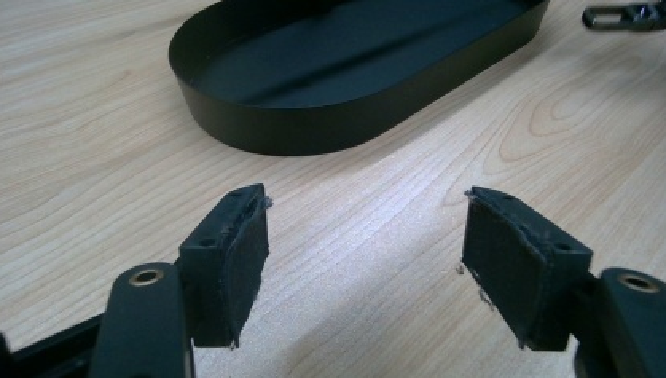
the surface at (639, 51) or the surface at (85, 284) nearer camera: the surface at (85, 284)
the surface at (338, 169) or the surface at (402, 257) nearer camera: the surface at (402, 257)
the tray located at (314, 125) or the surface at (423, 122) nearer camera: the tray located at (314, 125)
true distance the tray located at (314, 125) to the surface at (354, 165): 1.1 inches
distance from the surface at (639, 51) to the surface at (423, 122): 7.0 inches
est. distance the surface at (402, 257) to the surface at (338, 169): 2.2 inches
the surface at (354, 165) distance from lens: 7.0 inches
distance camera to the surface at (235, 161): 7.1 inches
